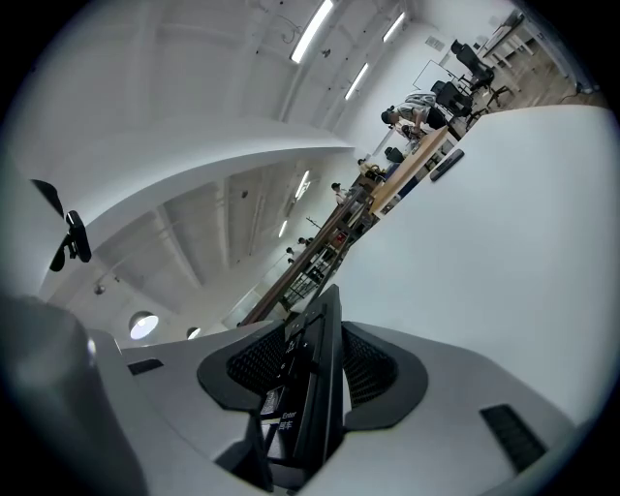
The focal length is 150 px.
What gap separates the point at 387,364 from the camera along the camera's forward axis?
0.185 ft

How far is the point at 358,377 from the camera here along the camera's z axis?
69 millimetres

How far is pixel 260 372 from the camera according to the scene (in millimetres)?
70

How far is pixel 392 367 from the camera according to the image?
53 mm

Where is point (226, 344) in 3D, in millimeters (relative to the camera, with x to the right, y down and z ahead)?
(-44, 48, 62)

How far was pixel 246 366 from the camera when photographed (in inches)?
2.43

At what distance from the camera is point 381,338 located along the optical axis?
0.219 feet

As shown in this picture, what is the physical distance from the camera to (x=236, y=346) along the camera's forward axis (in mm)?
62

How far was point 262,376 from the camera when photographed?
7.1cm

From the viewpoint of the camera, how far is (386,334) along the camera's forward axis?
0.070 meters
